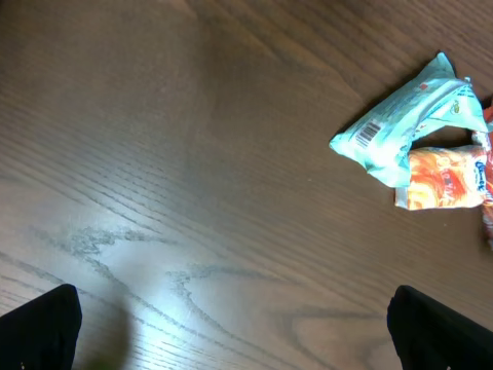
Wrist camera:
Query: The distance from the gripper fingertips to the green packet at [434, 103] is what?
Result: Something like 9.9 in.
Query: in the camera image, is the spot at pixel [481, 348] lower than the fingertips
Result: Yes.
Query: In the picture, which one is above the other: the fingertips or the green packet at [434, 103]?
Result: In the picture, the green packet at [434, 103] is above the fingertips.
